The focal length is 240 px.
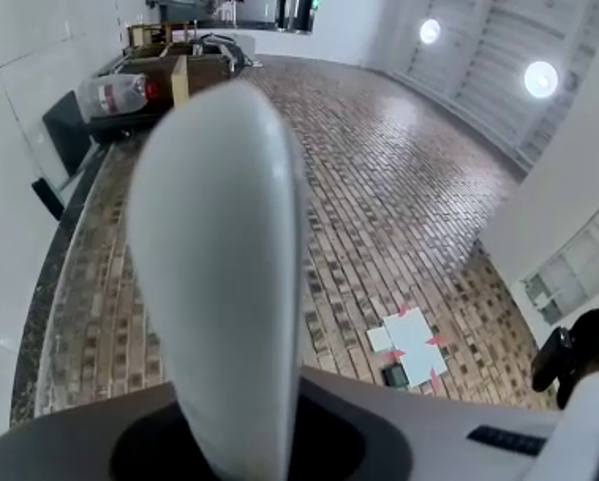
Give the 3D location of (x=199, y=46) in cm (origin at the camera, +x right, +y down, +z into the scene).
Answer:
(-89.2, -193.7, 184.9)

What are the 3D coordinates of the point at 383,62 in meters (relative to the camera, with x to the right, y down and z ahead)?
(2.166, -4.259, 5.044)

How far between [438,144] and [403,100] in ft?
5.537

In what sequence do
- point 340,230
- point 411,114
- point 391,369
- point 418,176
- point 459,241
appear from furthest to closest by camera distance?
point 411,114, point 418,176, point 459,241, point 340,230, point 391,369

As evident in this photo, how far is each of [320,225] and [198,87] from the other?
130.3cm

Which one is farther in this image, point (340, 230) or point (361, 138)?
point (361, 138)

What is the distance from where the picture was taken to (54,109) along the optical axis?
0.710 metres

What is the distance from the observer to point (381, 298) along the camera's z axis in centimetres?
99.9

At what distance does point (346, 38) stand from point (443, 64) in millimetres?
2139

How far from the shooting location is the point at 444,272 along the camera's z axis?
3.874 ft

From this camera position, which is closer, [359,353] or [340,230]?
[359,353]

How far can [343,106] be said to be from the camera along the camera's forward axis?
8.455 feet

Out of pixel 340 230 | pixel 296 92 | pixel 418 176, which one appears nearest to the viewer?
pixel 340 230

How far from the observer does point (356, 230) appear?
1.236m

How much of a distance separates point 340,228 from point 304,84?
2694 millimetres

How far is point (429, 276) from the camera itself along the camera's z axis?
114.0 cm

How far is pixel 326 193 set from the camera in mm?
1383

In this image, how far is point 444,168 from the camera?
205.7cm

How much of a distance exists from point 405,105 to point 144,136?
3.613 m

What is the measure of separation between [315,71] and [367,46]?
220.0 cm

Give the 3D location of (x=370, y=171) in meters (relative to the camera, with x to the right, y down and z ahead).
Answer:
(0.509, -0.483, 1.672)

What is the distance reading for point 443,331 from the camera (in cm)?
95.5

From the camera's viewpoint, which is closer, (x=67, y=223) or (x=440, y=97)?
(x=67, y=223)
